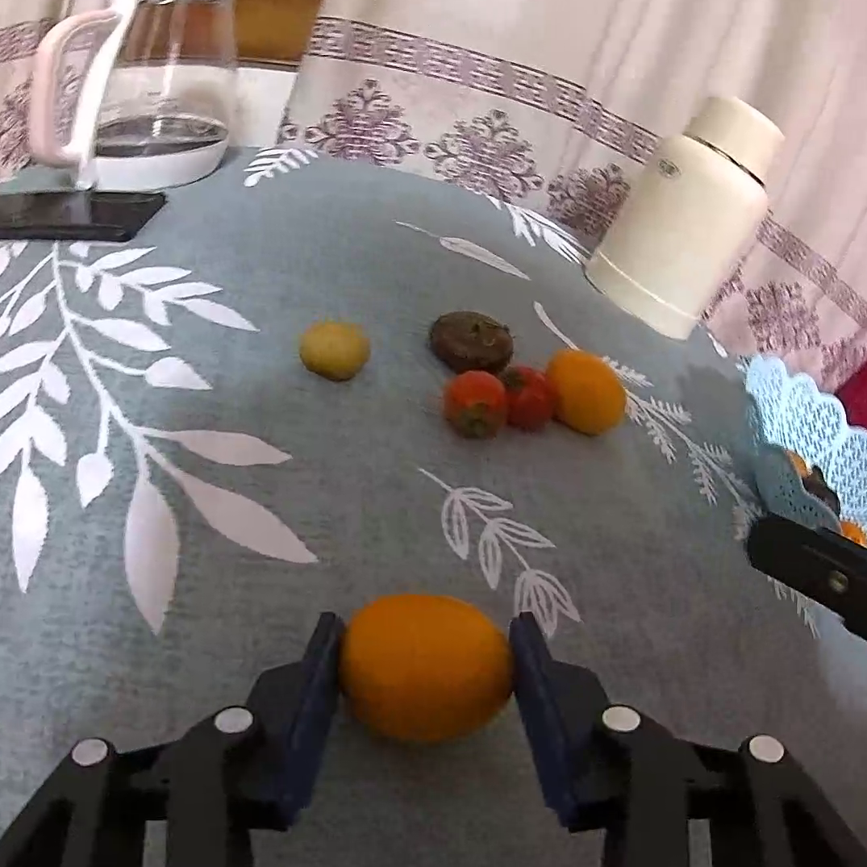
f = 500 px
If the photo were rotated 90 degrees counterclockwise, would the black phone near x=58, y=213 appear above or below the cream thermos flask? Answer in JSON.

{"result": "below"}

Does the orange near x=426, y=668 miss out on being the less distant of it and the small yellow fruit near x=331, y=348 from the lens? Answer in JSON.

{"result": "no"}

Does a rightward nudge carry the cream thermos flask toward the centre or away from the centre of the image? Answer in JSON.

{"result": "away from the centre"}

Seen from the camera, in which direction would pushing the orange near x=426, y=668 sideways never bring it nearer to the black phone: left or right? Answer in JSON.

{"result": "right"}

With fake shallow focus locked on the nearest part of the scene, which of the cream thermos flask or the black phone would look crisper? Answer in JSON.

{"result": "the black phone"}

